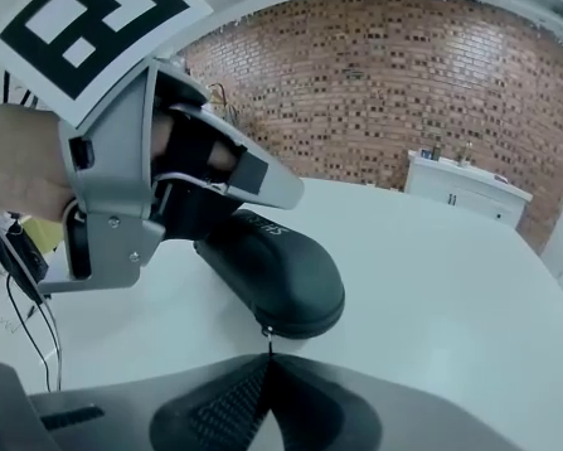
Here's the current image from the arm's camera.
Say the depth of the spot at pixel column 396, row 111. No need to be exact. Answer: 1.5 m
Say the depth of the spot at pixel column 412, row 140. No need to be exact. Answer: 1.6 m
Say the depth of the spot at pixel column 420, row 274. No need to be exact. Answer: 0.2 m
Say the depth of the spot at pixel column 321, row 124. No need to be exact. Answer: 1.9 m
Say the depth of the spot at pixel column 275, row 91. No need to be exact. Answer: 2.0 m
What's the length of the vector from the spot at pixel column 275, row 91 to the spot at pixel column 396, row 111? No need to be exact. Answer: 1.3 m
